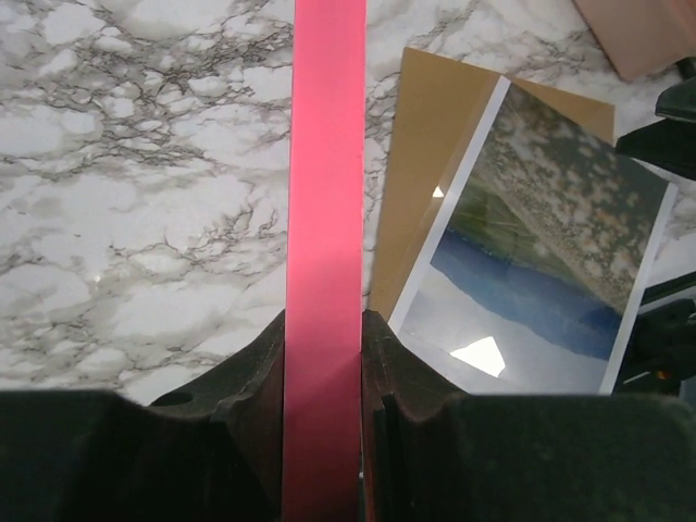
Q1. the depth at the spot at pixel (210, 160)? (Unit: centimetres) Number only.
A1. 45.7

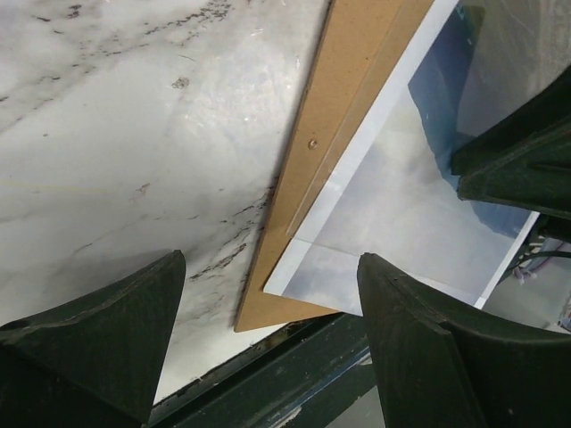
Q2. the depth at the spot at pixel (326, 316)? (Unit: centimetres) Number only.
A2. 24.5

